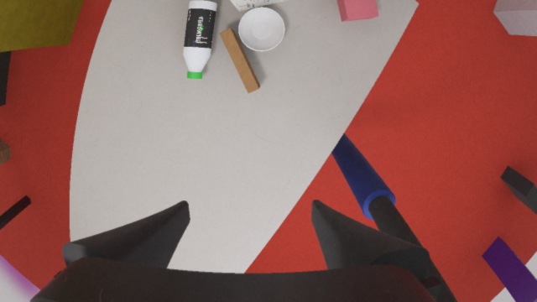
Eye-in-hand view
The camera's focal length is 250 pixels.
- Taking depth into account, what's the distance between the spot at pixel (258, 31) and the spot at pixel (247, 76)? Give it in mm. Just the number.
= 98
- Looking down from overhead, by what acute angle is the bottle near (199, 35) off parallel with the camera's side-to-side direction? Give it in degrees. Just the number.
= 82
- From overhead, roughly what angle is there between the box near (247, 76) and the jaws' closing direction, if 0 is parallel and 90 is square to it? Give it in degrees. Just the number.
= 66
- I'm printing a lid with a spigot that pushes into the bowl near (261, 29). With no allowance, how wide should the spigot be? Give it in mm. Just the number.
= 80
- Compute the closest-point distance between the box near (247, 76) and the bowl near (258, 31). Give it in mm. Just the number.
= 7
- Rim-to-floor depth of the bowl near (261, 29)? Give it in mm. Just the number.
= 25
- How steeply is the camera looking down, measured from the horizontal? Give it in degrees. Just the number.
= 68
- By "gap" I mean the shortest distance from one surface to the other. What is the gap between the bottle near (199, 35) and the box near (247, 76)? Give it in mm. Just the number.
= 17
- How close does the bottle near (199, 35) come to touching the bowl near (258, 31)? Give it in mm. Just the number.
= 47
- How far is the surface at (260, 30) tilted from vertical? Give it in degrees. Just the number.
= 90
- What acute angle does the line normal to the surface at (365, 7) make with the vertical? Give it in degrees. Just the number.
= 0
